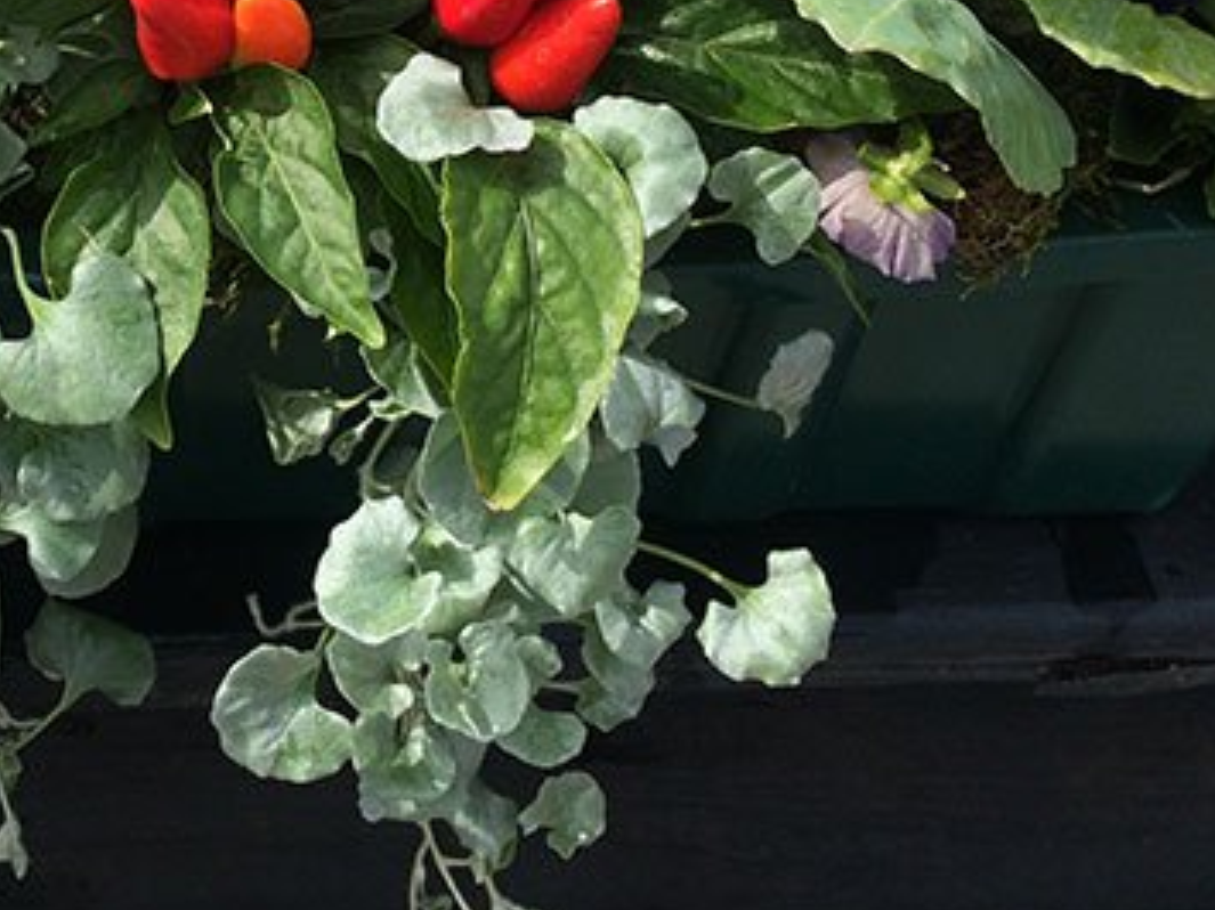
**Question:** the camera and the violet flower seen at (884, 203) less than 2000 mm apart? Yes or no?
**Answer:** Yes

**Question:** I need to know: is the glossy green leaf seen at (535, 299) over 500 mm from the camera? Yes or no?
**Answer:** Yes

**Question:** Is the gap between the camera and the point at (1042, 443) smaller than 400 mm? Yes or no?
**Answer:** No

